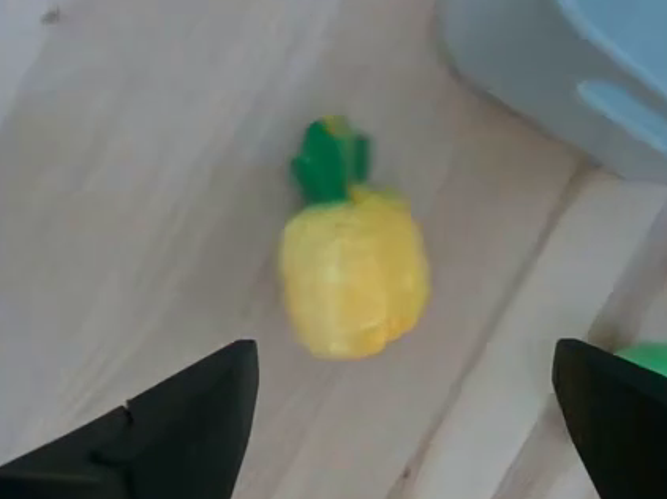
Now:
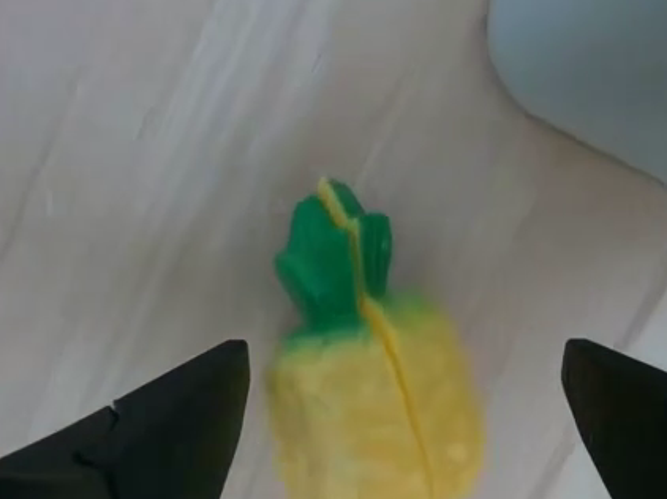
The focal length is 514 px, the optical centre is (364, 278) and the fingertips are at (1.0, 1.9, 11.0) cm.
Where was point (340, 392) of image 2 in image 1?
[335, 240]
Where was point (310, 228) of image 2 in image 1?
[315, 136]
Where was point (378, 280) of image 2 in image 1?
[363, 172]
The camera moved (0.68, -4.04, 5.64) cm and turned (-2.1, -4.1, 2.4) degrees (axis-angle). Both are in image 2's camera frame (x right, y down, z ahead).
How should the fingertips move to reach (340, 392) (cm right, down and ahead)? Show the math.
Match in image 1: (335, 240)
Lens distortion: small
Without the rotation = (335, 240) rotated by (2.1, 4.1, -2.4) degrees = (370, 222)
Shift in y = 222 − 392 = -170 px
Pixels from centre = 222 − 278 = -56 px
Depth = (focal length × move down − pixels from centre × move ahead) ÷ shift = (514 × (-4.04) − (-56) × 5.64) ÷ (-170) = (-2076.56 − (-315.84)) ÷ (-170) = -1760.72 ÷ (-170) = 10.4 cm
Right of the camera = (x − centre x) × depth ÷ focal length = (340 − 364) × 10.4 ÷ 514 = -0.5 cm
Down from the camera = (y − centre y) × depth ÷ focal length = (392 − 278) × 10.4 ÷ 514 = 2.3 cm
From the fingertips = (right, down, depth) − fingertips = (-0.5, 2.3, 10.4) − (1.0, 1.9, 11.0) = (-1.5, 0.4, -0.6) cm
Between the fingers? yes
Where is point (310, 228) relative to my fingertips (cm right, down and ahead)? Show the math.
Match in image 1: (315, 136)
Lens distortion: small
Without the rotation = (315, 136) rotated by (2.1, 4.1, -2.4) degrees = (345, 118)
Shift in y = 118 − 228 = -110 px
Pixels from centre = 118 − 278 = -160 px
Depth = (focal length × move down − pixels from centre × move ahead) ÷ shift = (514 × (-4.04) − (-160) × 5.64) ÷ (-110) = (-2076.56 − (-902.4)) ÷ (-110) = -1174.16 ÷ (-110) = 10.7 cm
Right of the camera = (x − centre x) × depth ÷ focal length = (310 − 364) × 10.7 ÷ 514 = -1.1 cm
Down from the camera = (y − centre y) × depth ÷ focal length = (228 − 278) × 10.7 ÷ 514 = -1.0 cm
From the fingertips = (right, down, depth) − fingertips = (-1.1, -1.0, 10.7) − (1.0, 1.9, 11.0) = (-2.1, -2.9, -0.3) cm
Between the fingers? no
